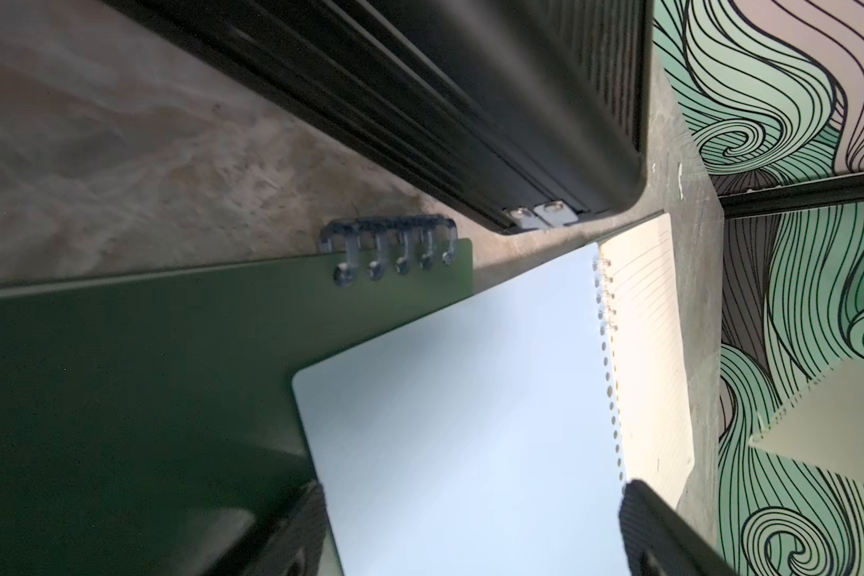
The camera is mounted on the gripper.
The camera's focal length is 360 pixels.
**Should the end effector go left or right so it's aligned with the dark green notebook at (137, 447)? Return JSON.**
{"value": "left"}

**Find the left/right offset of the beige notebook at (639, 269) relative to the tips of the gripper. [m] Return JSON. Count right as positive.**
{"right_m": 0.129}

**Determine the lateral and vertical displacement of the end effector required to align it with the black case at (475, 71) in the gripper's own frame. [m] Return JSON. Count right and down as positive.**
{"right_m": 0.001, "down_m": -0.092}

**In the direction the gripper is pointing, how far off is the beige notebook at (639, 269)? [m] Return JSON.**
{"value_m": 0.190}

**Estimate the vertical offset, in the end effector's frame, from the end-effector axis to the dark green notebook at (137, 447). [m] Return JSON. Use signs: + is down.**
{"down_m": -0.032}

